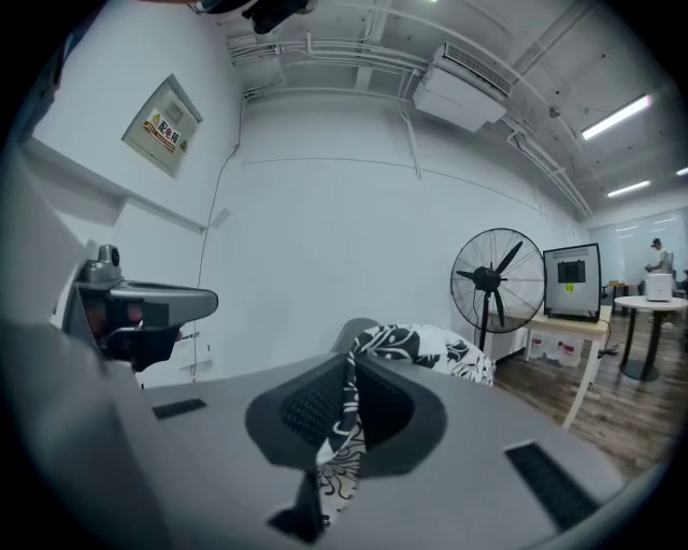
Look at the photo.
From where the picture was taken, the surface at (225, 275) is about 1.10 m away.
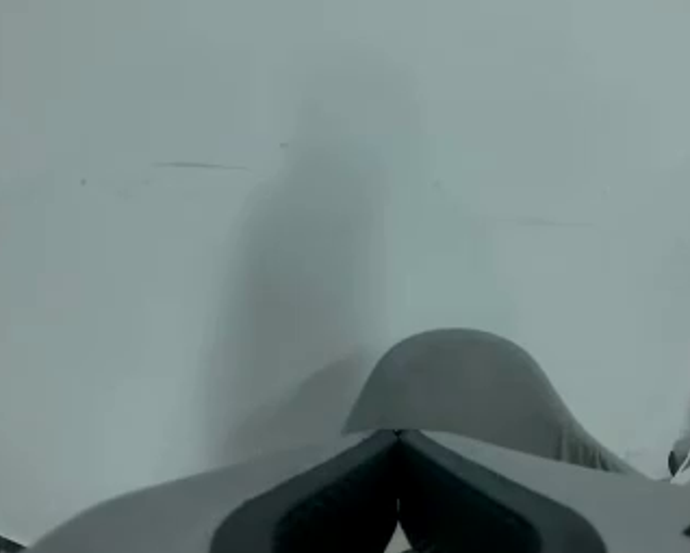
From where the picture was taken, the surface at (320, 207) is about 0.48 m away.
